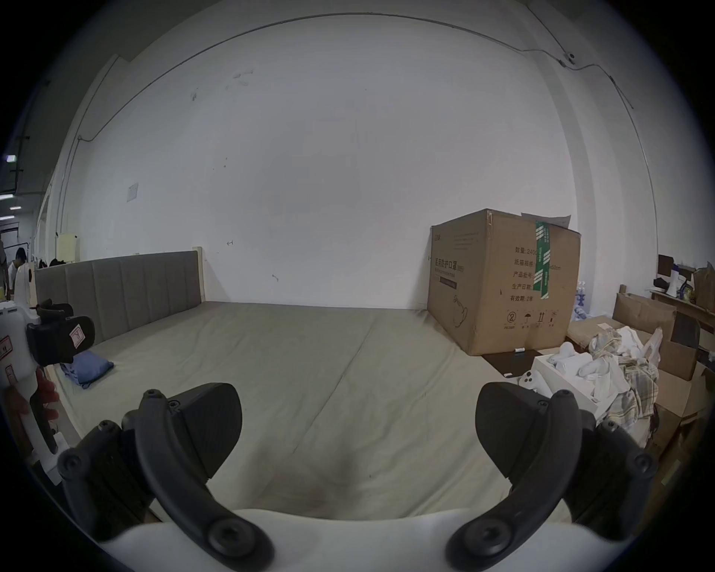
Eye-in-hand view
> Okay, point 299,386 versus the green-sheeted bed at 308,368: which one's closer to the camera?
point 299,386
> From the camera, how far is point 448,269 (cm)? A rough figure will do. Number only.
91
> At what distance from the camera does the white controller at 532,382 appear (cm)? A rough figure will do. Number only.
40
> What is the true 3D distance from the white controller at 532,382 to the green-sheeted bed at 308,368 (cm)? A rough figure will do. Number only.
63
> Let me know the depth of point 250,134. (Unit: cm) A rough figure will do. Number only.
108
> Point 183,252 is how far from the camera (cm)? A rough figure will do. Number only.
103
